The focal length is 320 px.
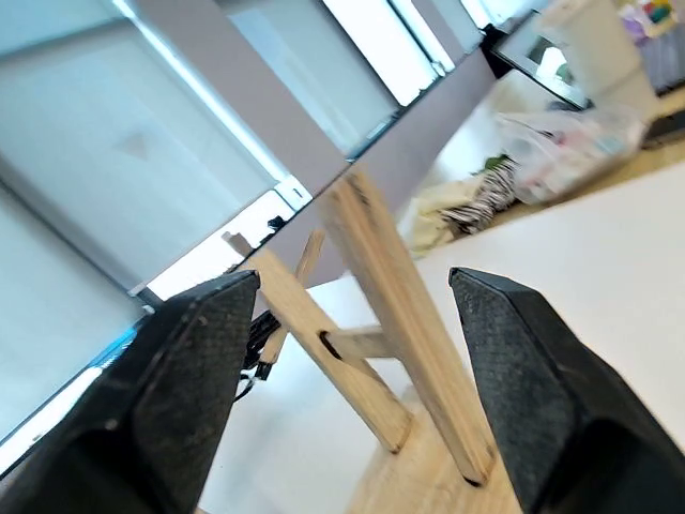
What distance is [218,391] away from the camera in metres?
0.07

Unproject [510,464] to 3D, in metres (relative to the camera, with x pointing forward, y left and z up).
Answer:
(0.071, -0.035, -0.043)

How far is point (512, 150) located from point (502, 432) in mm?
585

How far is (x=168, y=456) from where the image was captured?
6.0 cm

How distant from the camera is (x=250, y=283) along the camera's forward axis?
0.315 ft

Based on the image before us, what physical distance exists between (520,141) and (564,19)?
0.547 ft

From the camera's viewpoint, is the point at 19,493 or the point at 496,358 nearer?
the point at 19,493

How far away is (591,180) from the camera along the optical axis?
1.531 ft

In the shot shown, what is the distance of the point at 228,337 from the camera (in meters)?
0.08

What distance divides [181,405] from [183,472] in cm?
1.4

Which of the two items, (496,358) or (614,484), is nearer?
(614,484)

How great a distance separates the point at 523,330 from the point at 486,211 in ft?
2.01

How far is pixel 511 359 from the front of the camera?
0.223ft

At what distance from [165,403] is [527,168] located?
589 mm

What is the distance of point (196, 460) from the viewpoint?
67 millimetres

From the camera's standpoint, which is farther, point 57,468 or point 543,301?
point 543,301

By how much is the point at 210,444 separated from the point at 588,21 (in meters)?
0.65

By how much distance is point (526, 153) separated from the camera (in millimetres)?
520

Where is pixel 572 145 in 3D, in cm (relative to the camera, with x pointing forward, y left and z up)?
(48.1, -33.2, 18.3)

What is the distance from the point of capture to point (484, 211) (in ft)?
2.03

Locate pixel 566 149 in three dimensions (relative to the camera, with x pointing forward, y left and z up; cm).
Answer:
(48.1, -32.4, 17.6)
